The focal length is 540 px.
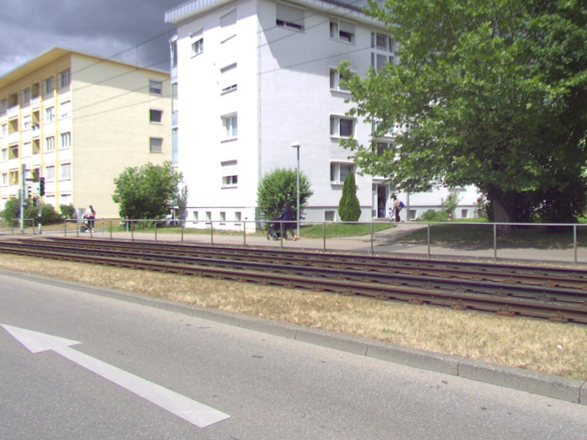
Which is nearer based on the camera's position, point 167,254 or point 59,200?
point 167,254

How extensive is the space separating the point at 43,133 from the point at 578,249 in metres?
49.5

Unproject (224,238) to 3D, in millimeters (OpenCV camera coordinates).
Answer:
(-3166, 835, 26007)

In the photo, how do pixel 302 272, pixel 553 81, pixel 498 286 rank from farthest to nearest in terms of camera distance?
pixel 553 81
pixel 302 272
pixel 498 286

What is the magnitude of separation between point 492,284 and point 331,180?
76.5 feet

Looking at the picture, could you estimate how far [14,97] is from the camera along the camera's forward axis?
5782 centimetres

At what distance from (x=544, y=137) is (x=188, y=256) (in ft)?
40.5

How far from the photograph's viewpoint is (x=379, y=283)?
1106 centimetres

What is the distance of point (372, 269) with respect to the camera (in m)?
13.1

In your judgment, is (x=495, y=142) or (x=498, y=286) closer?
(x=498, y=286)

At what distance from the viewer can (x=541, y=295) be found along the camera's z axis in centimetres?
862

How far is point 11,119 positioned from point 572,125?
189 ft

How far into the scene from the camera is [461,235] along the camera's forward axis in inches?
774

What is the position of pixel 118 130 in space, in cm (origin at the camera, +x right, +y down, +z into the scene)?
(-1568, -791, 5047)

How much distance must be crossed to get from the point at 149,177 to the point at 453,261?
2555 cm

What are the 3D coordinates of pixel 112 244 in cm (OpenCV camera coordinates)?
(-812, 106, 2548)

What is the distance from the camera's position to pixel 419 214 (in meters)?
34.8

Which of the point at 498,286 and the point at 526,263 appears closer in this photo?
the point at 498,286

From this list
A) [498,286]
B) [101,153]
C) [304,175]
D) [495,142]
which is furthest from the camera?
[101,153]

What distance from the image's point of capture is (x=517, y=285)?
1031 centimetres

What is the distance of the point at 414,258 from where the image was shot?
15.2 m

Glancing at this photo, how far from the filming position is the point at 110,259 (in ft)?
60.3

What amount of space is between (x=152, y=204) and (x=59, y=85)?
2176 centimetres
